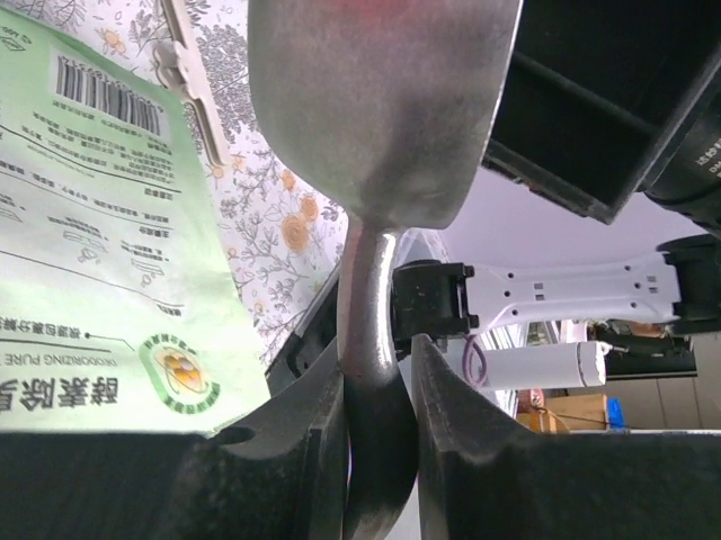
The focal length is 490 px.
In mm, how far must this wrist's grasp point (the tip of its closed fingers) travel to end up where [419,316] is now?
298

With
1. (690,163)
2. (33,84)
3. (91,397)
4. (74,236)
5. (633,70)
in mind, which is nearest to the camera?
(633,70)

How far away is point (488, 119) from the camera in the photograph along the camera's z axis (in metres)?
0.087

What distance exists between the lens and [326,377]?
0.100 metres

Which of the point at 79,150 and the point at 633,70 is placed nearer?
the point at 633,70

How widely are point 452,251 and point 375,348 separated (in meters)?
0.727

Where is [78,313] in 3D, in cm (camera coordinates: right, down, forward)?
(-12.3, 1.9, 21.8)

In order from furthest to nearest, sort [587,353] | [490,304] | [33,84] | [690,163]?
1. [587,353]
2. [490,304]
3. [33,84]
4. [690,163]

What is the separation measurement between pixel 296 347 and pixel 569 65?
0.389m

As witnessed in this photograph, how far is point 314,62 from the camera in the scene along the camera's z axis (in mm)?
89

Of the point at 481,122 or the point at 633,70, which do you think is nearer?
the point at 481,122

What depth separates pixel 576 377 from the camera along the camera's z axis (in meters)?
0.723

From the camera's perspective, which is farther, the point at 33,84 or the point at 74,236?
the point at 33,84

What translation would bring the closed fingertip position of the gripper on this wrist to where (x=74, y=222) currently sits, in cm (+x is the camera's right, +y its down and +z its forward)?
(-14.5, -4.3, 9.2)

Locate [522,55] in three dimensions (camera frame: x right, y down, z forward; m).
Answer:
(0.040, -0.054, 0.118)

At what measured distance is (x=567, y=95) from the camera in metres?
0.118

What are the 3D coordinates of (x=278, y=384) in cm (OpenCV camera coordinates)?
(-7.4, 10.4, 44.5)

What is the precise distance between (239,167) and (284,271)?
106 mm

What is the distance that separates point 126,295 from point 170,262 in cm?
5.2

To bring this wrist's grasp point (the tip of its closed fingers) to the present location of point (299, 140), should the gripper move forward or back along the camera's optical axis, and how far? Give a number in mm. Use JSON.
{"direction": "back", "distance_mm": 50}

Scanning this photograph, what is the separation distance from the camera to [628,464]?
0.101 feet

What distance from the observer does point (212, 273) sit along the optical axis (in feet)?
1.047

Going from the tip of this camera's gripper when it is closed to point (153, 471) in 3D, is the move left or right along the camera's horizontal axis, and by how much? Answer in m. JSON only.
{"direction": "left", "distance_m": 0.021}

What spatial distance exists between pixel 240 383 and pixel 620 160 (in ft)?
0.793

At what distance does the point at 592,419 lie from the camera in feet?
12.369

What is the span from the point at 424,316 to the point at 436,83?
1.207 feet

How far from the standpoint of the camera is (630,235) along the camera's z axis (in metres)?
0.665
